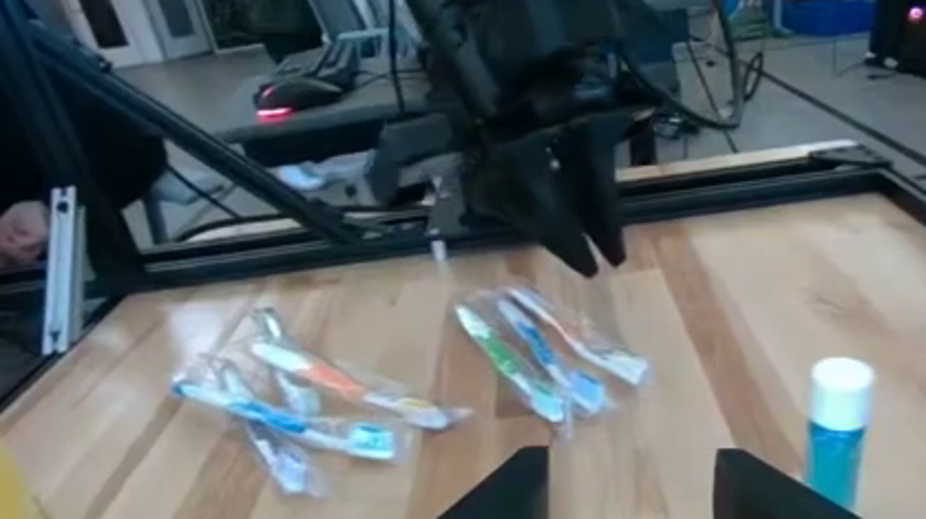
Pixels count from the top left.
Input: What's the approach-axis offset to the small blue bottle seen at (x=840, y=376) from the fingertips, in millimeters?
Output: Around 155 millimeters forward.
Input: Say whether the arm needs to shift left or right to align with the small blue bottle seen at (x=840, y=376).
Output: That's right.
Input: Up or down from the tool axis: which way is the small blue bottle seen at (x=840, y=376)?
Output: Move down.
